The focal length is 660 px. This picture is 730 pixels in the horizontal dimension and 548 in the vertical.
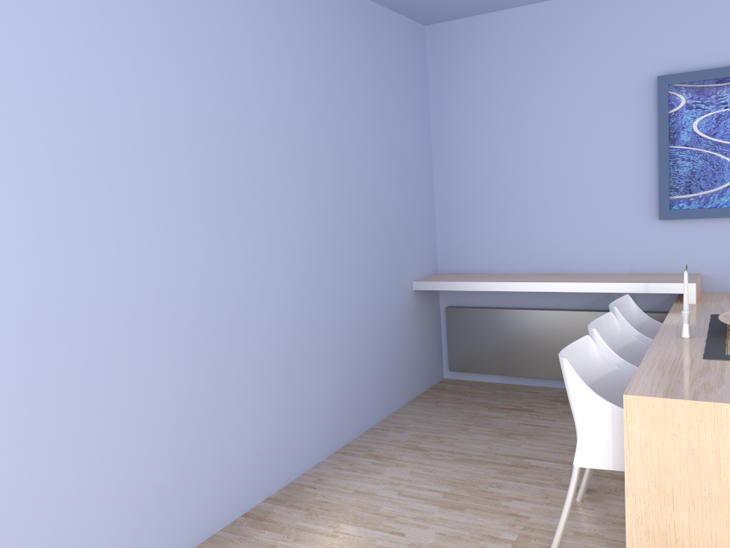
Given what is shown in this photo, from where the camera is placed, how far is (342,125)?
3.92 metres

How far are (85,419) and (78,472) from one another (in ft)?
0.61

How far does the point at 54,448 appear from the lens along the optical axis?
2.29 m

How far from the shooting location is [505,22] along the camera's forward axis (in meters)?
4.64

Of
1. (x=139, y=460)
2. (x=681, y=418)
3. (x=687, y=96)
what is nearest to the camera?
(x=681, y=418)

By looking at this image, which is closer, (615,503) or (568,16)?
(615,503)

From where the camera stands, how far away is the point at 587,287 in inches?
164

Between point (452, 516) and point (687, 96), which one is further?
point (687, 96)

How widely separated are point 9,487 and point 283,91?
86.6 inches

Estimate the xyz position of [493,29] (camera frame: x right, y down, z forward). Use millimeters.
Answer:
(911, -1729, 4691)

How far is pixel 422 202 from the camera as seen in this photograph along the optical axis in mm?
4898

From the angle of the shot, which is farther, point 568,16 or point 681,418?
point 568,16

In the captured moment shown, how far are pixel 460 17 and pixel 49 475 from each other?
13.0 feet

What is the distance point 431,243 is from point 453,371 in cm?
101

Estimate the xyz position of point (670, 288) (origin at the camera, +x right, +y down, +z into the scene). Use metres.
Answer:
(1.81, 0.09, 3.91)

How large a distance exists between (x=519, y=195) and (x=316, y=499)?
262 centimetres

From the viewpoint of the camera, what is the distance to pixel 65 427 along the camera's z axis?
91.6 inches

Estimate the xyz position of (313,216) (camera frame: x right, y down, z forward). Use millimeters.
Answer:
(-283, -316, 3665)

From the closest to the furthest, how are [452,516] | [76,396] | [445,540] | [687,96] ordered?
[76,396] < [445,540] < [452,516] < [687,96]

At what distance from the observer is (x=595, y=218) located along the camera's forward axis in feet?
14.8

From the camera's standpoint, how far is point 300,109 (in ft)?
11.7

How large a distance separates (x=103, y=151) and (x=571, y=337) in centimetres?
336

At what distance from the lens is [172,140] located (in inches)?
109
